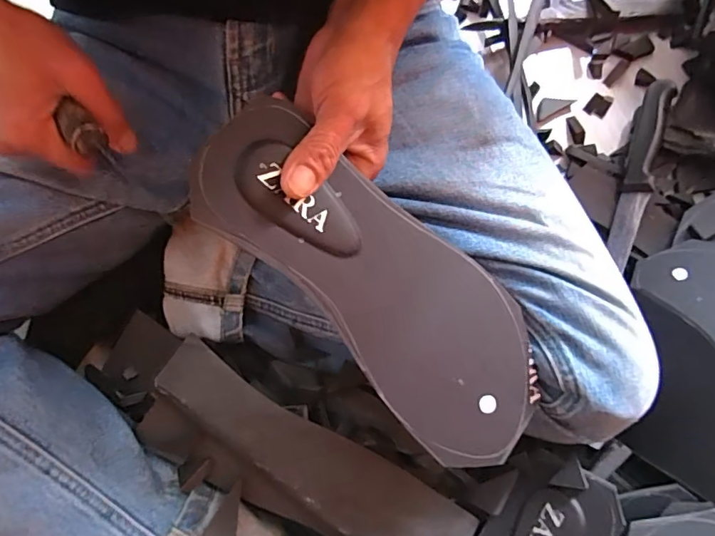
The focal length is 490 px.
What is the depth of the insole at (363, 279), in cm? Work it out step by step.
Opposite edges: (219, 130), (524, 431)
Physical size ≈ 25.1 cm
Apparent size = √((524 - 219)² + (431 - 130)²) = 429 px
Distance = focal length · physical size / apparent size = 490 · 25.1 / 429 = 28.7 cm
